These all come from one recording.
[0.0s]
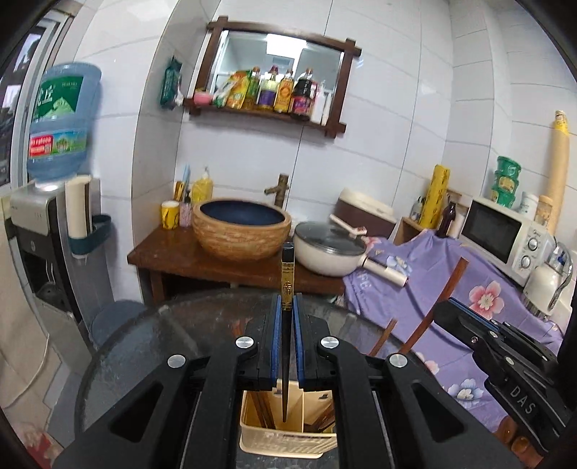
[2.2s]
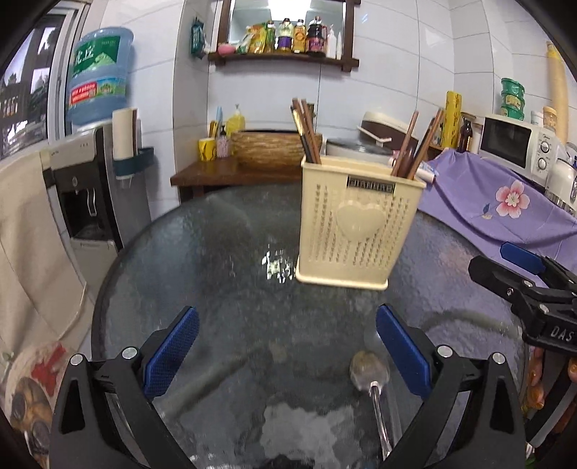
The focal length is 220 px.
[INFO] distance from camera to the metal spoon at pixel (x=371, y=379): 16.9 centimeters
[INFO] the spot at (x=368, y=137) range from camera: 87.9 centimeters
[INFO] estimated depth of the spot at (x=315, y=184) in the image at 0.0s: 107.8 centimeters
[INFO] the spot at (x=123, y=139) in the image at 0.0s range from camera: 53.0 centimeters
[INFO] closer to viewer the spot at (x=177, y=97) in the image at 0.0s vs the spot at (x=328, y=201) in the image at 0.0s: the spot at (x=177, y=97) in the image at 0.0s
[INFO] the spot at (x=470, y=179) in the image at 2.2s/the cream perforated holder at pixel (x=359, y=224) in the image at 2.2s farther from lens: the spot at (x=470, y=179) in the image at 2.2s
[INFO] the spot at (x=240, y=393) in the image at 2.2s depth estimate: 16.3 centimeters
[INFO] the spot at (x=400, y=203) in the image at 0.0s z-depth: 116.6 centimeters
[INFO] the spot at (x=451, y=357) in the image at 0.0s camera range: 53.1 centimeters
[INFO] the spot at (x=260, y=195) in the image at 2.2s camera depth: 58.2 centimeters
